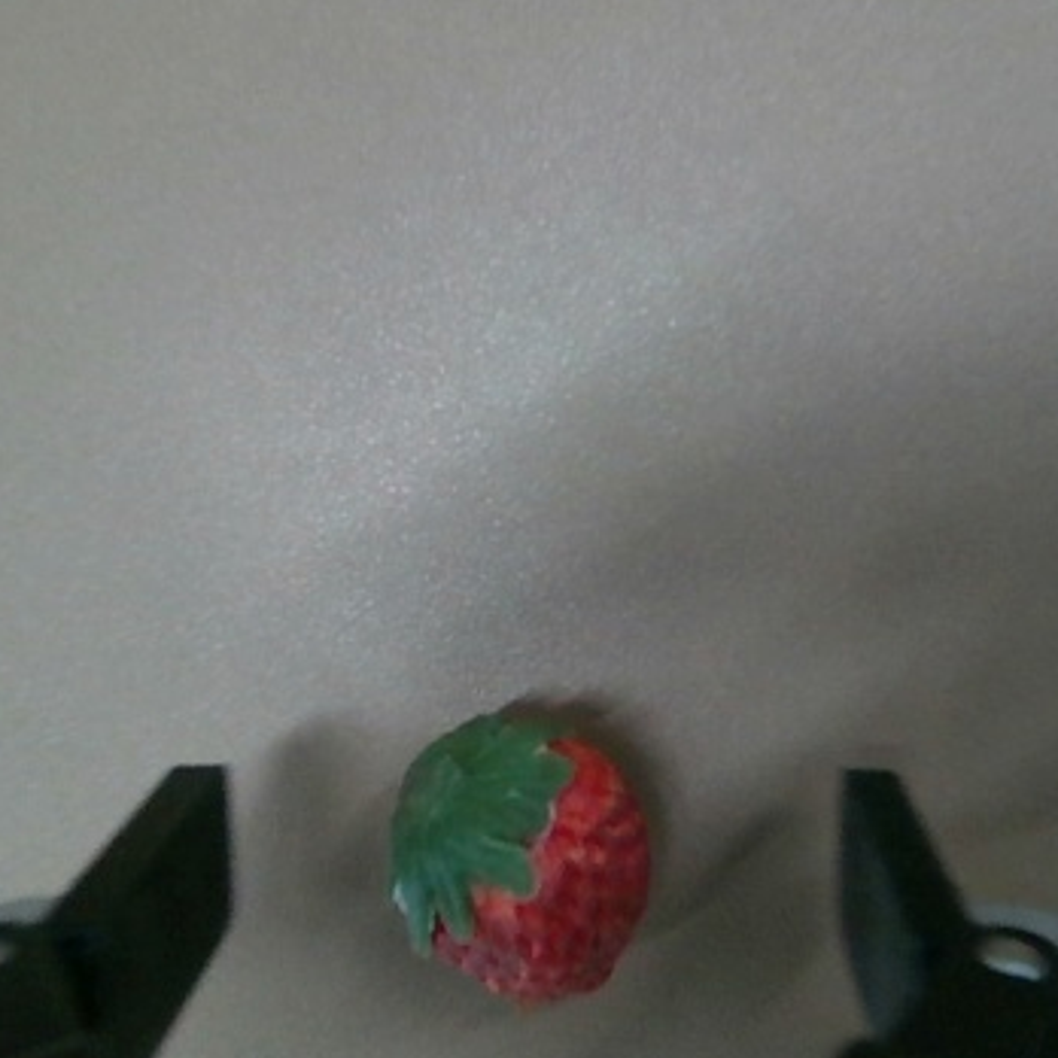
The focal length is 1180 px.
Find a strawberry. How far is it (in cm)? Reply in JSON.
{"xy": [521, 864], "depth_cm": 14.4}
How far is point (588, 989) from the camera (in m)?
0.15
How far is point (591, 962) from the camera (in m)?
0.15
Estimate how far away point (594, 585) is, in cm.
16.1
